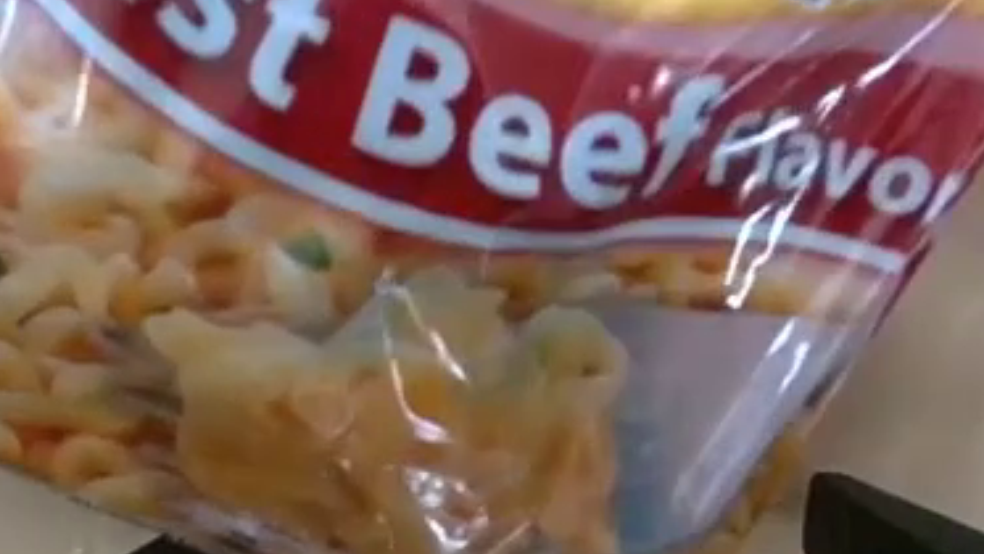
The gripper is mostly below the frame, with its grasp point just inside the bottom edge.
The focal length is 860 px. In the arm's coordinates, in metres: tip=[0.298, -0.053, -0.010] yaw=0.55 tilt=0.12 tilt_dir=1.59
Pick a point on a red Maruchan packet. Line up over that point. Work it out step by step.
Red Maruchan packet: pixel (368, 230)
Where the gripper would land: (526, 538)
Error right in the picture ≈ -0.018 m
Error up in the picture ≈ 0.041 m
Picture right, in the arm's axes = (cos(yaw), sin(yaw)) = (cos(0.55), sin(0.55)) = (0.853, 0.523)
Picture up, in the arm's axes = (-sin(yaw), cos(yaw)) = (-0.523, 0.853)
Move = error right * picture right + error up * picture up = -0.018 * (0.853, 0.523) + 0.041 * (-0.523, 0.853) = (-0.037, 0.026) m
New position = tip + move = (0.298, -0.053) + (-0.037, 0.026) = (0.261, -0.027) m
Length of the move = sqrt((-0.037)^2 + 0.026^2) = 0.045 m
Lined up before moving (within 0.02 m)? 0.045 >= 0.02, so no
